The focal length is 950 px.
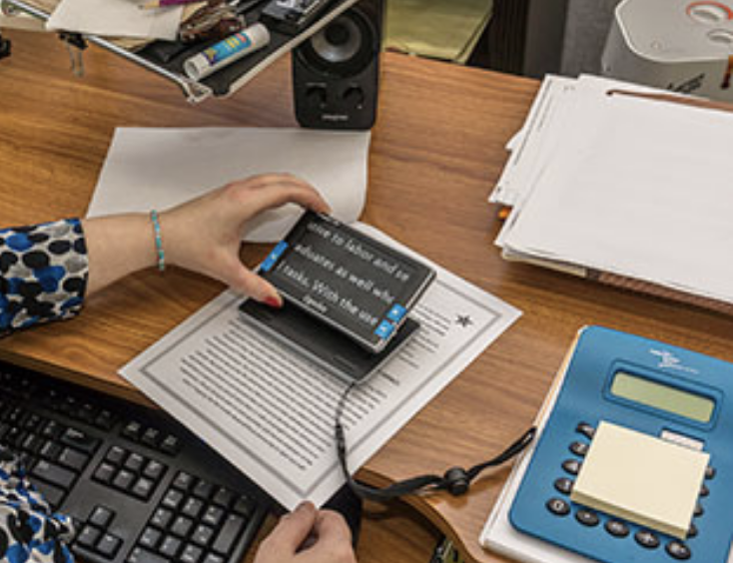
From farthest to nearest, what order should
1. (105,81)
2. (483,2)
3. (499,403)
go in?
(483,2), (105,81), (499,403)

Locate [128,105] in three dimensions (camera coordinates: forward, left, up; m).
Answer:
(1.22, 0.31, 0.23)

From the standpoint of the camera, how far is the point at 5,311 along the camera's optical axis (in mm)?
940

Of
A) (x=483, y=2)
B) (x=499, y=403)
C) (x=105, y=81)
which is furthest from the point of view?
(x=483, y=2)

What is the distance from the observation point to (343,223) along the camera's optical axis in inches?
38.7

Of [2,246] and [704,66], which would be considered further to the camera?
[704,66]

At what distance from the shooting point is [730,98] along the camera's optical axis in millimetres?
1455

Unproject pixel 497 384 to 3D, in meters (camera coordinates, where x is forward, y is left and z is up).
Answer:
(0.87, -0.12, -0.10)

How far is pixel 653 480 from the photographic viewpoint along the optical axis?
2.43 ft

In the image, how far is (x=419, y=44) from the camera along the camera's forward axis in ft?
5.89

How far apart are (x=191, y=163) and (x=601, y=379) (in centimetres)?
55

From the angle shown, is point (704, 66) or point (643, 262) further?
point (704, 66)

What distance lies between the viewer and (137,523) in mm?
897

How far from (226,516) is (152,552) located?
0.25ft

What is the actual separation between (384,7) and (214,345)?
44 centimetres

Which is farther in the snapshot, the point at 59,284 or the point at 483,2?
the point at 483,2

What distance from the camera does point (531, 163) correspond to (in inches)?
41.7

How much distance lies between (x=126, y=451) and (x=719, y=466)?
1.83 feet

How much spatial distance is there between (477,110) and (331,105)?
18 centimetres

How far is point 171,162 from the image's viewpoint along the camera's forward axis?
1.13 metres

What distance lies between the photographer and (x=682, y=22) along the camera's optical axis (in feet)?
4.97

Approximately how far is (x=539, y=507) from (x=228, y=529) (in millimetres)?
305

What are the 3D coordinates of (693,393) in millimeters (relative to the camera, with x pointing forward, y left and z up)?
(815, -282, -97)
